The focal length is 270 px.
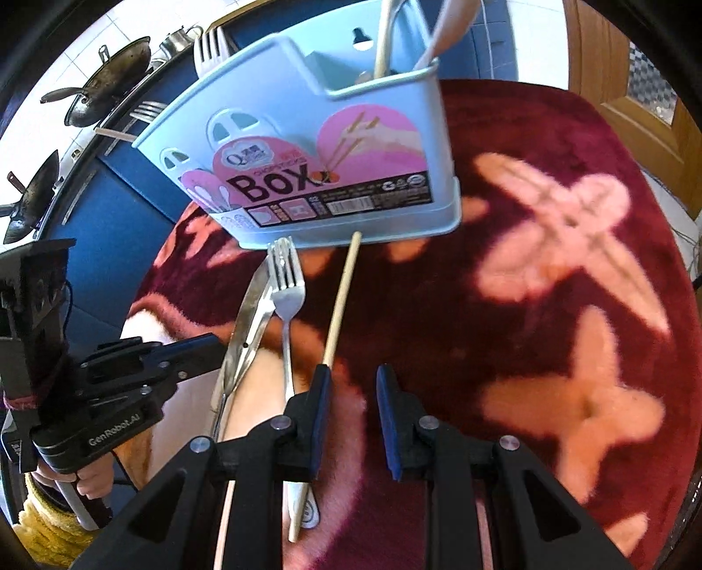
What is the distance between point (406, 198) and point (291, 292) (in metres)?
0.092

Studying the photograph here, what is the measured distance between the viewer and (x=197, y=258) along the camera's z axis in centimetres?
25.0

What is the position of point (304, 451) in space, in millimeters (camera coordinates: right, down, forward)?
(-14, 43, 70)

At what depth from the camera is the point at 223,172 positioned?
13.1 centimetres

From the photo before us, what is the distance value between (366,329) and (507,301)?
0.256 feet

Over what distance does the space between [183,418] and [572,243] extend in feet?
0.974

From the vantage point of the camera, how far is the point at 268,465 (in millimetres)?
60

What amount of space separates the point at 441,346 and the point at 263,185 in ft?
0.434

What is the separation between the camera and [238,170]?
129 mm

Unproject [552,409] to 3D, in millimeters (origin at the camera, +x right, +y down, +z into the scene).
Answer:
(92, 48, 91)

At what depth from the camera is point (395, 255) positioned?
16.3cm

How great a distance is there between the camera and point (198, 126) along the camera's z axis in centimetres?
10.0

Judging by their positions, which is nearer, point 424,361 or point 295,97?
point 295,97

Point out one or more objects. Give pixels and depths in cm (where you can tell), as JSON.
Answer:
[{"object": "long chopstick", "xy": [340, 298], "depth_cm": 15.3}, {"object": "fork", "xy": [288, 290], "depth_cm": 17.3}, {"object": "rug", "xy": [549, 307], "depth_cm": 11.3}, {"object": "light blue utensil box", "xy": [316, 154], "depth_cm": 11.6}, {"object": "wooden door", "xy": [658, 88]}]

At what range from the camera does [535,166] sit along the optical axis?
0.500 feet

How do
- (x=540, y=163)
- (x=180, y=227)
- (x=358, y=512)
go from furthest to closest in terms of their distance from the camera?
(x=180, y=227) → (x=540, y=163) → (x=358, y=512)

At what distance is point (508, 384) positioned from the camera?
0.105 m

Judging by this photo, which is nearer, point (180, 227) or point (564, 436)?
point (564, 436)
